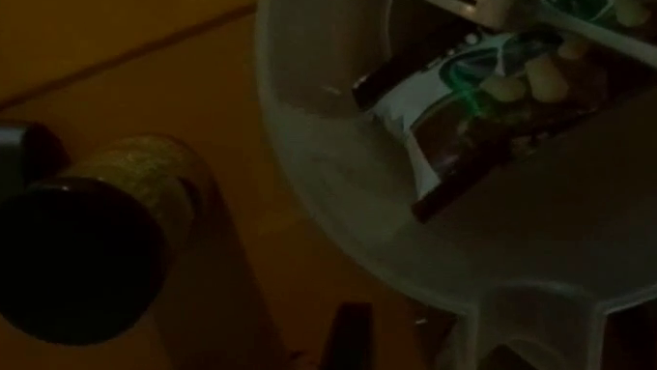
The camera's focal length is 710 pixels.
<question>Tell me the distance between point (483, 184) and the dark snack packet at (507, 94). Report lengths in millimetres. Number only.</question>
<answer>29</answer>
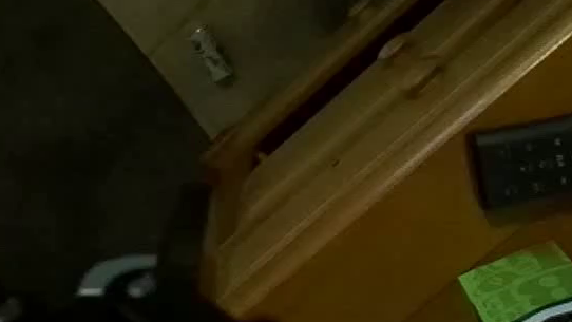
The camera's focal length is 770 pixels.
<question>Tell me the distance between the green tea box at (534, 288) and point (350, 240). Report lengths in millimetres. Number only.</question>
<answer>121</answer>
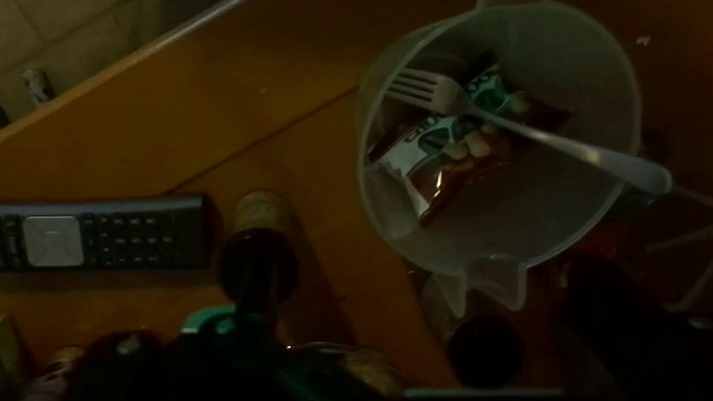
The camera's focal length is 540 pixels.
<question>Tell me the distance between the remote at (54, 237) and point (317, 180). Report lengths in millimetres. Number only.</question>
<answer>177</answer>
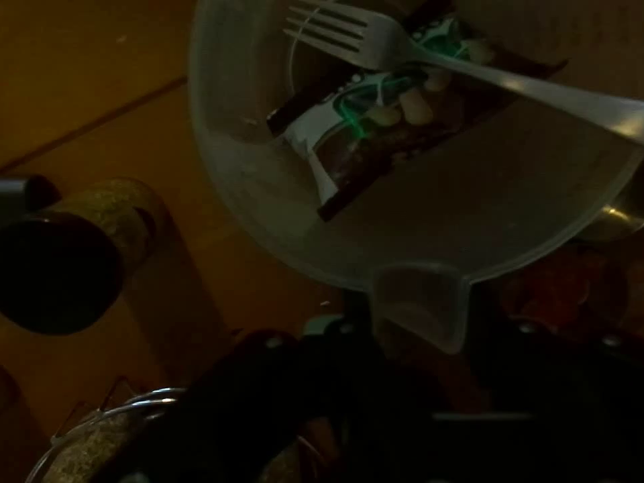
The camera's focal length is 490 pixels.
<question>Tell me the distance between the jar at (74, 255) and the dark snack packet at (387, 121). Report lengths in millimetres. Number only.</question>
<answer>127</answer>
